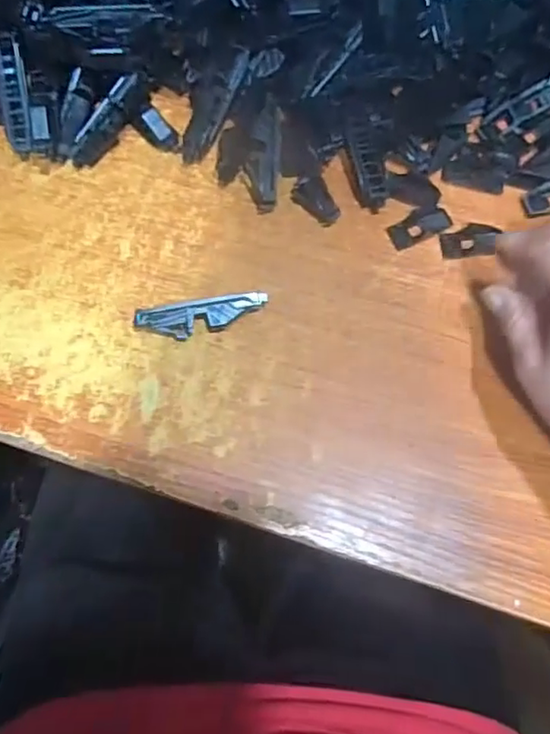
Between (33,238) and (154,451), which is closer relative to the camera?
(154,451)

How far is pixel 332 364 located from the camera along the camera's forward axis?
365 mm

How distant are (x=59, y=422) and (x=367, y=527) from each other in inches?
7.46

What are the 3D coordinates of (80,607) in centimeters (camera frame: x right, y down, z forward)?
(-14.8, 18.3, 44.7)

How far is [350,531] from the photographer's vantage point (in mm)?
334

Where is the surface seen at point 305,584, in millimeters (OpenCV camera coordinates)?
(25, 184, 504)

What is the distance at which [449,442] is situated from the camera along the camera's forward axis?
0.35 meters

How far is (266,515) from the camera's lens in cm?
33.5

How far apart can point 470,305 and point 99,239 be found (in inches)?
9.70

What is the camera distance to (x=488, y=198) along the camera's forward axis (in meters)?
0.40

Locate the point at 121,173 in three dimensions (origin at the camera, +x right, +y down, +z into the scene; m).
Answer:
(-0.107, -0.134, 0.399)

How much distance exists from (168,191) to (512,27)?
0.869 ft

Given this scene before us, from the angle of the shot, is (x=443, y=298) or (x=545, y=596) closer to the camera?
(x=545, y=596)

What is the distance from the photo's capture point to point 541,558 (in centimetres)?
33.5

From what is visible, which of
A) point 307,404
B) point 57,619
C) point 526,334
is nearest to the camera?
point 526,334

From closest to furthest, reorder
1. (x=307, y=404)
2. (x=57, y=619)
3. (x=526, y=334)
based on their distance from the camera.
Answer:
(x=526, y=334), (x=307, y=404), (x=57, y=619)

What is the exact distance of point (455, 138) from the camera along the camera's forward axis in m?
0.40

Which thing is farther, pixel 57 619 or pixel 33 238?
pixel 57 619

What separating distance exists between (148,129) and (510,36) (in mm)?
260

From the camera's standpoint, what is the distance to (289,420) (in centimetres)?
35.3

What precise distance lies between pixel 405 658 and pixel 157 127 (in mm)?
461

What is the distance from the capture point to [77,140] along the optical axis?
0.38 m

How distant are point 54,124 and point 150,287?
13.0cm
